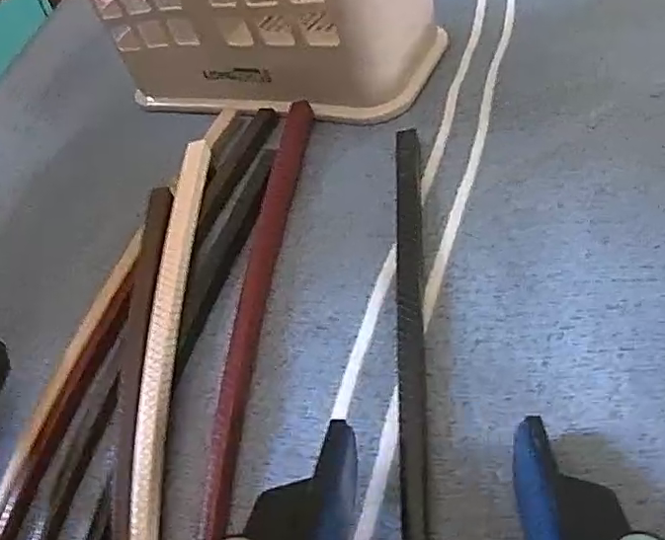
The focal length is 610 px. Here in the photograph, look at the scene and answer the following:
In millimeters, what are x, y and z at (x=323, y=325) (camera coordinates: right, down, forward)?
(-2, 14, 160)

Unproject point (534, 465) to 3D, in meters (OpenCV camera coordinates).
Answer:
(0.034, 0.034, 0.098)

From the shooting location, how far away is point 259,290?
167 mm

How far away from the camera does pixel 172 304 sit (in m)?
0.17

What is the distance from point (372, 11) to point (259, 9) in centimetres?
3.8

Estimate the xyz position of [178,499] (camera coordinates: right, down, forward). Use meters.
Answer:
(-0.039, 0.055, 0.138)

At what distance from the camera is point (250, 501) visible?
134 millimetres

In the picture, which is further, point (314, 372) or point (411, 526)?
point (314, 372)

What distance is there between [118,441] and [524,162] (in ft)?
0.45

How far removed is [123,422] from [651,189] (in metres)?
0.15

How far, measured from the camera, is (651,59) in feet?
0.57

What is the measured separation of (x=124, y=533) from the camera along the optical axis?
0.13 meters

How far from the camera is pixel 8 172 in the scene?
24.6 centimetres

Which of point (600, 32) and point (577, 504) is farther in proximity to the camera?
point (600, 32)

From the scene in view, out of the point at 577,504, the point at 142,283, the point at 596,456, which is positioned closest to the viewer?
the point at 577,504

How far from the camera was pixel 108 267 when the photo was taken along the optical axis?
0.20 m

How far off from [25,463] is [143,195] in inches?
4.15

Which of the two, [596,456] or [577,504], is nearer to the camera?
[577,504]

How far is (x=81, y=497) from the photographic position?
0.15 metres

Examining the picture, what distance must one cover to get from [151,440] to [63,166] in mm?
155

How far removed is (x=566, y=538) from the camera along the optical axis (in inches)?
3.04

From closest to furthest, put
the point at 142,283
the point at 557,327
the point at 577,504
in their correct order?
1. the point at 577,504
2. the point at 557,327
3. the point at 142,283

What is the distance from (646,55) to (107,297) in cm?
19.2
